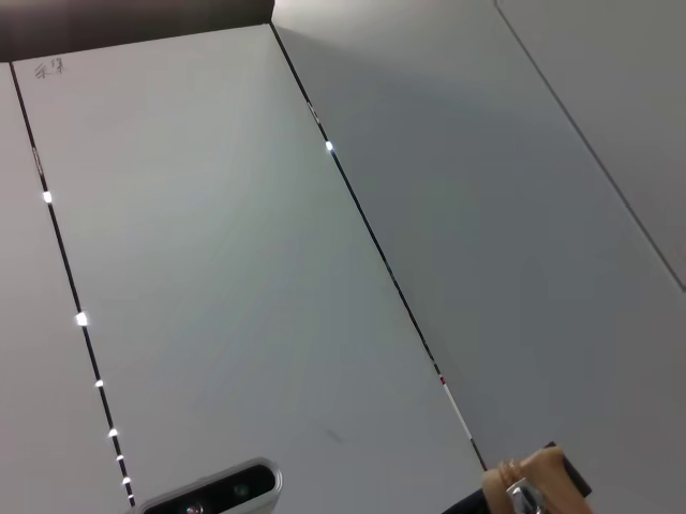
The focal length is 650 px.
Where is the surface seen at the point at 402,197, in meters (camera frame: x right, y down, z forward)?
(0.069, -0.081, 0.858)

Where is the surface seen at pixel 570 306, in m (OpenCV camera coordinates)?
(0.212, 0.047, 0.629)

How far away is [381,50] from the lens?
0.824m

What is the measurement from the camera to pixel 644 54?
0.499 m

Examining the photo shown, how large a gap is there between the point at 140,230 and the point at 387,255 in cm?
34.2

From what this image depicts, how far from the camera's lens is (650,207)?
52.5cm

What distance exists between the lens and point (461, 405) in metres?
0.853

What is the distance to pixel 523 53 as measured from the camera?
0.608 meters

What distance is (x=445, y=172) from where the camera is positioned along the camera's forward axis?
0.761 m

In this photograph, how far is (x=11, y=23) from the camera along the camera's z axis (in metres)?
2.598

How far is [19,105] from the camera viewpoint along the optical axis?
926 millimetres

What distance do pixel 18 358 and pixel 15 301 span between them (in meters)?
0.073

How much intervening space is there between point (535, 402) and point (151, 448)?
0.439 m

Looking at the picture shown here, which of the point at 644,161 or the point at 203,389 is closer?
the point at 644,161

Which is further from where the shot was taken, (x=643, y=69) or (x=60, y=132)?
(x=60, y=132)

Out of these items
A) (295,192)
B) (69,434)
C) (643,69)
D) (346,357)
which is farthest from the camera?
(295,192)

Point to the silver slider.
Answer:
(522, 498)

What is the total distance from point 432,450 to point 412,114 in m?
0.425
